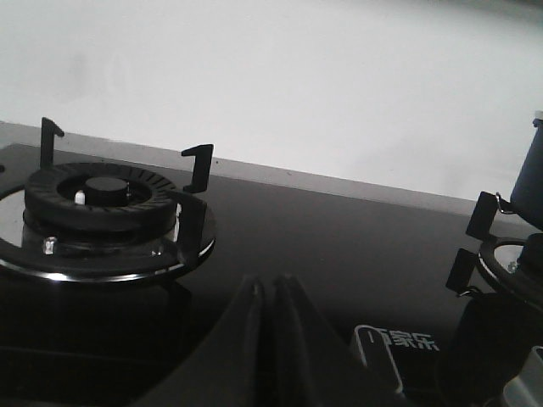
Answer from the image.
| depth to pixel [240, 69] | 56.5cm |
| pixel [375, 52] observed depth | 56.6cm |
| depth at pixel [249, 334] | 8.2cm |
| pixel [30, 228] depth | 30.3cm |
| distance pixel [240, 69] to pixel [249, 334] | 51.9cm |
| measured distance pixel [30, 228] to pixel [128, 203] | 7.0cm |
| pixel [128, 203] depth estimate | 34.2cm |
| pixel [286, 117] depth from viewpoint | 58.9cm |
